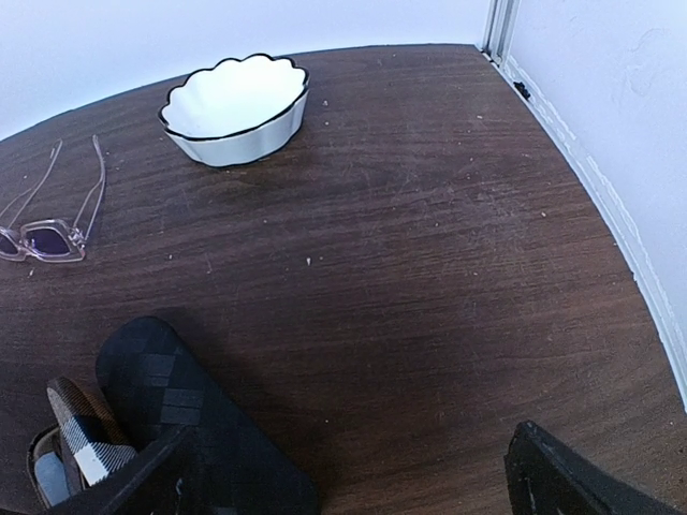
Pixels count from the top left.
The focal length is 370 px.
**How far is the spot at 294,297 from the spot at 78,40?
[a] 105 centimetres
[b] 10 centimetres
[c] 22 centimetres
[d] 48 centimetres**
d

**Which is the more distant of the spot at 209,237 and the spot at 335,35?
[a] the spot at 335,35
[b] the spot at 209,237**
a

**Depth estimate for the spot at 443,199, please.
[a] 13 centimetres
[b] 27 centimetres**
b

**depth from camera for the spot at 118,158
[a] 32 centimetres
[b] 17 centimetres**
a

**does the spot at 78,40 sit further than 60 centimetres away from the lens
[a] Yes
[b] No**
b

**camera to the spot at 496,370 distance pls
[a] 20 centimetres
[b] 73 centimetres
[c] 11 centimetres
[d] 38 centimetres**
a

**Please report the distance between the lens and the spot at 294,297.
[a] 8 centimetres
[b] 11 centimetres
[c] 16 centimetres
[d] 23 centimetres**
d

